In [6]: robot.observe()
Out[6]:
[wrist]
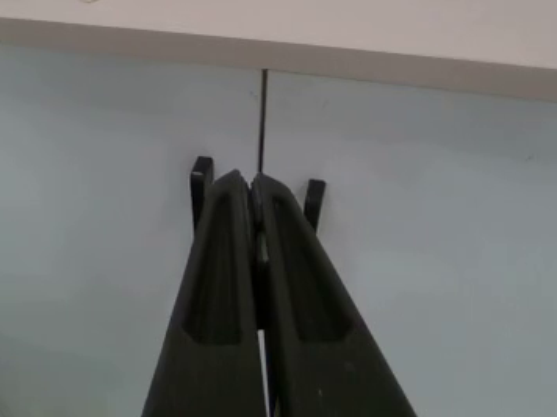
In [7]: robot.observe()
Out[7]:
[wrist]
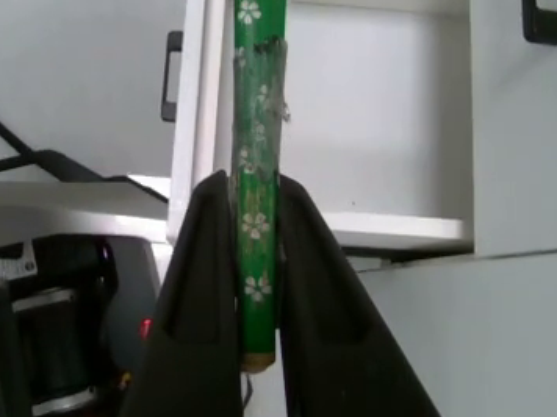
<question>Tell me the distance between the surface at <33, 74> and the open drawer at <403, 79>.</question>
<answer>27.8 inches</answer>
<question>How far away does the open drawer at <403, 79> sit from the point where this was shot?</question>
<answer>25.3 inches</answer>
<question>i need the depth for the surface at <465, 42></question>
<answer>25.7 inches</answer>
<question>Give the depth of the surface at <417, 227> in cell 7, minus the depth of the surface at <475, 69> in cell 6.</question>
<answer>7.3 inches</answer>
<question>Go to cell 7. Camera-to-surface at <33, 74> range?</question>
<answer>37.1 inches</answer>
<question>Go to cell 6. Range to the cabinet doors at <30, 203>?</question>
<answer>17.3 inches</answer>
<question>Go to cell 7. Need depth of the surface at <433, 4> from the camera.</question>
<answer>25.3 inches</answer>
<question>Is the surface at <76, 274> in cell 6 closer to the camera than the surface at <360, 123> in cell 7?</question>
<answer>yes</answer>
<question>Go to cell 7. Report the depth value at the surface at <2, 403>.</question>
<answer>11.8 inches</answer>
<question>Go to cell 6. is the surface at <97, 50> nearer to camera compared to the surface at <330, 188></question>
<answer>yes</answer>
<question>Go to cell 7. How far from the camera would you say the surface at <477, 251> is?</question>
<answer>17.3 inches</answer>
